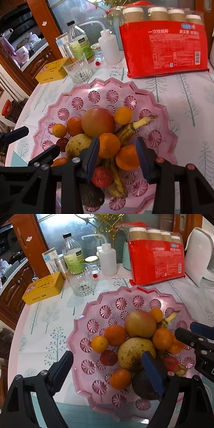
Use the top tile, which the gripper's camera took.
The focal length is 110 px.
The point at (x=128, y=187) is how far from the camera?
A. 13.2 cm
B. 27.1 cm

A.

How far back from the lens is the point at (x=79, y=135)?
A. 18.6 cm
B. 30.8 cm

A.

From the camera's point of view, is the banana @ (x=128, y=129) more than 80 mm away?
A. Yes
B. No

A.

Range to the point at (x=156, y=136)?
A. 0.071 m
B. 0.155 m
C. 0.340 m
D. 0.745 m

B.

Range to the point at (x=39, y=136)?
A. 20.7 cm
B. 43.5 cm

A.

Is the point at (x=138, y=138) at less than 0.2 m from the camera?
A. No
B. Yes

B.

